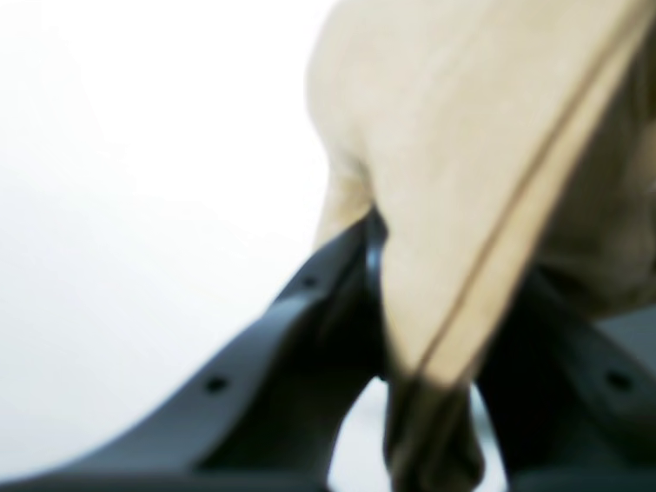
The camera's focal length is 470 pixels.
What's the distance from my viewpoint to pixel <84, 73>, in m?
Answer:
0.165
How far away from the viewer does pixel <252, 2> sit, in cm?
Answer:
12.9
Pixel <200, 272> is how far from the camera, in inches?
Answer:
7.4
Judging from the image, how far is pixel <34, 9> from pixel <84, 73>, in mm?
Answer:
23
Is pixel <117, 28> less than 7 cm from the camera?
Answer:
no
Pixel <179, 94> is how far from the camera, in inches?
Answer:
6.0
